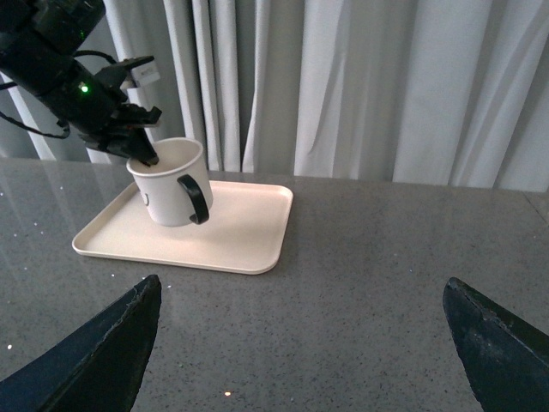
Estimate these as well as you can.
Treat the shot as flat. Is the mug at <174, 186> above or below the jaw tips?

above

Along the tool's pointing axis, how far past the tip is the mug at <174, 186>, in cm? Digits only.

29.6

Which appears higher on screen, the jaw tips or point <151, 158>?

point <151, 158>

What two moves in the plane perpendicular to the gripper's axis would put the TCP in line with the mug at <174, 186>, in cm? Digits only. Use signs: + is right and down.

[-13.0, 11.3]

